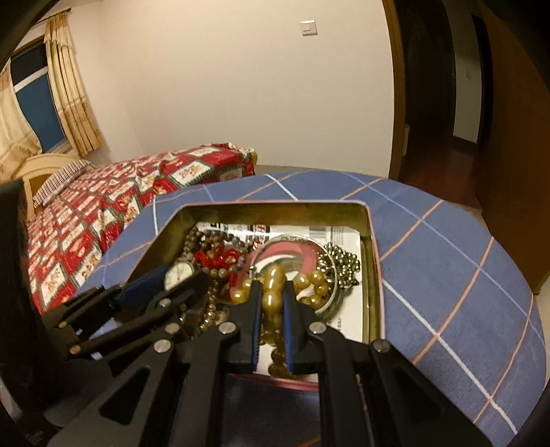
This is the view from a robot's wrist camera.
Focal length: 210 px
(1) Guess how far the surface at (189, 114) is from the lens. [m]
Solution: Looks like 1.365 m.
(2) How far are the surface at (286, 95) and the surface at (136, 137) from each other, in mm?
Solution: 1677 mm or so.
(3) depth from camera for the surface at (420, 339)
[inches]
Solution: Roughly 4.4 in.
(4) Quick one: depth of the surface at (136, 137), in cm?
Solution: I'd estimate 174.3 cm.
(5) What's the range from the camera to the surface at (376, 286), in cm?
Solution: It's roughly 11.9 cm from the lens.
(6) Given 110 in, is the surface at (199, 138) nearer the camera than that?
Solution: yes
